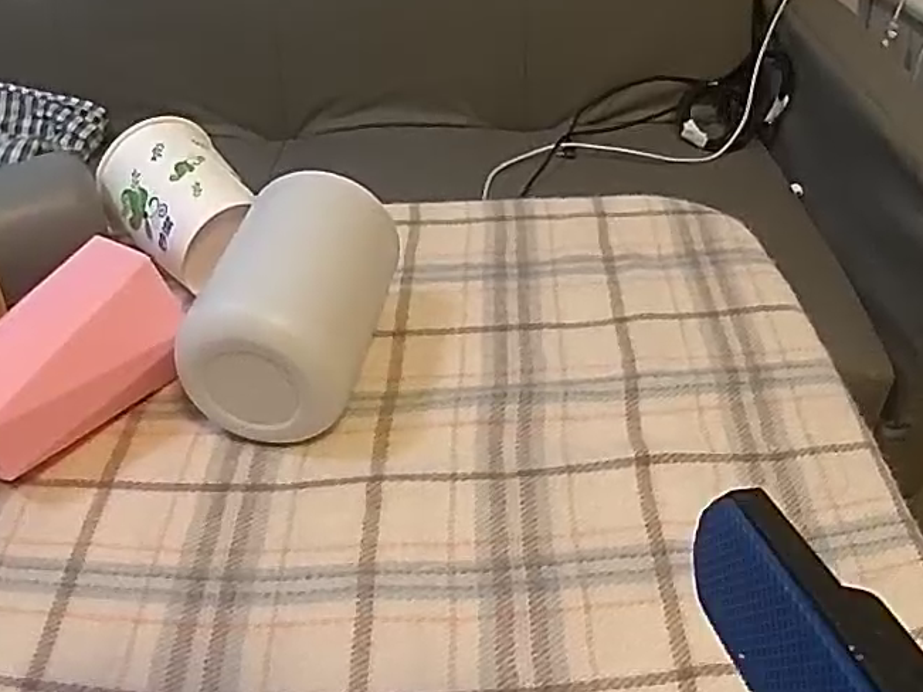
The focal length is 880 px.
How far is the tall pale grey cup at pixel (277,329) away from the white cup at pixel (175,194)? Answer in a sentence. I'd say 0.127 m.
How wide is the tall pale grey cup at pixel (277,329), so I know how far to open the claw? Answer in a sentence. That'd be about 0.065 m.
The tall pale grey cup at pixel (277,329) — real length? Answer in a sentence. It's 0.118 m long.
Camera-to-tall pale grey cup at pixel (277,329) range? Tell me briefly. Roughly 0.306 m from the viewpoint.
